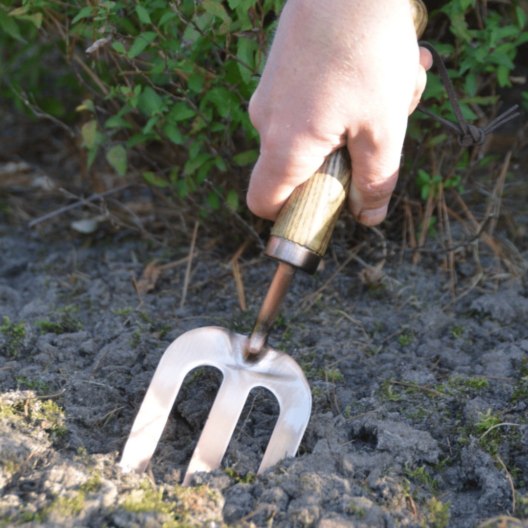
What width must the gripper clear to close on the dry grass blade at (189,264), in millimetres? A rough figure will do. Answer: 3
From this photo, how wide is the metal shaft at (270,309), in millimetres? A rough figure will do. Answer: 9
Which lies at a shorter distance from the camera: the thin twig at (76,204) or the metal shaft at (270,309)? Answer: metal shaft
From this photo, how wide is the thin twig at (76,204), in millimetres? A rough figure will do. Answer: 3
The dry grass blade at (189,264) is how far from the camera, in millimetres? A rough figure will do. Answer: 575
